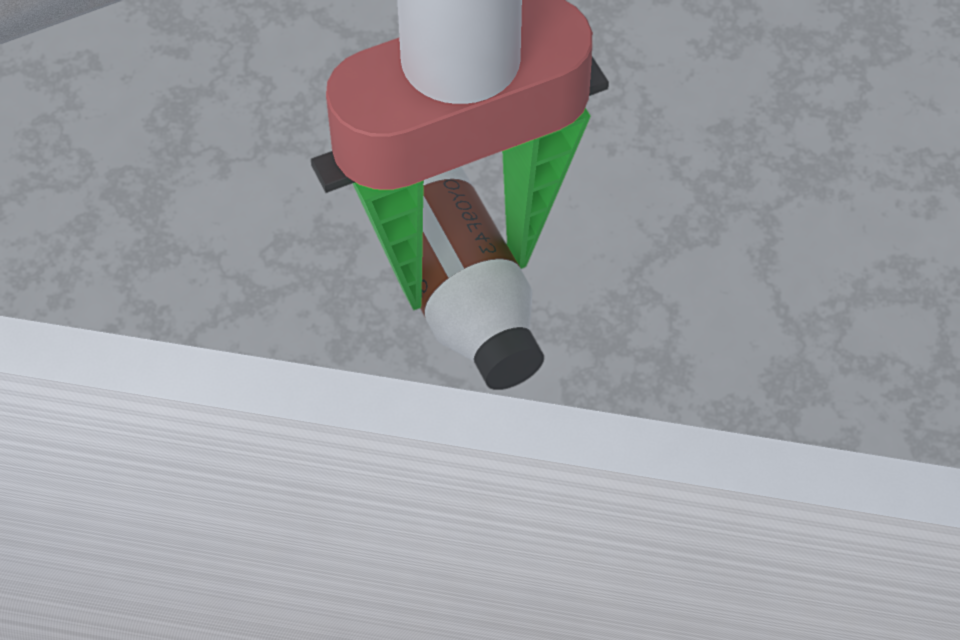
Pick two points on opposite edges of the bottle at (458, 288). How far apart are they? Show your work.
Physical size ≈ 4.9 cm
Edges: (421, 310), (514, 258)
Apparent size = sqrt((514 - 421)^2 + (310 - 258)^2) = 107 px
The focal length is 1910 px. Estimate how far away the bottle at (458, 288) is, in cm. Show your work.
Depth = focal length * physical size / apparent size = 1910 * 4.9 / 107 = 87.5 cm
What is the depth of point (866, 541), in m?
0.585
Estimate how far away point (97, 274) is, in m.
1.915
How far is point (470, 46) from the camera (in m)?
0.724
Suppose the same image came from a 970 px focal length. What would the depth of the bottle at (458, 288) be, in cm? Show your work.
Depth = focal length * physical size / apparent size = 970 * 4.9 / 107 = 44.4 cm
